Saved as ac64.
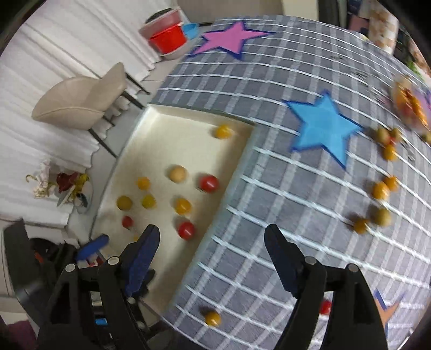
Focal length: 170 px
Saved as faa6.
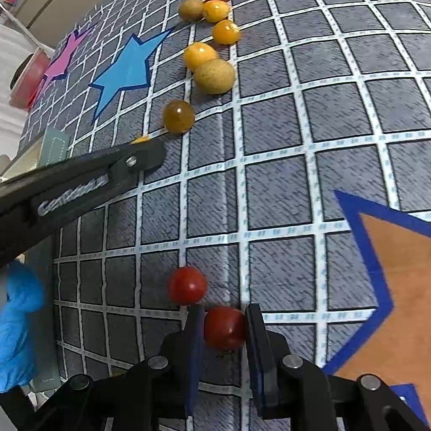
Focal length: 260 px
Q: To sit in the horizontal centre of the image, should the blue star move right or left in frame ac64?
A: left
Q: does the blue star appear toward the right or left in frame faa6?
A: left
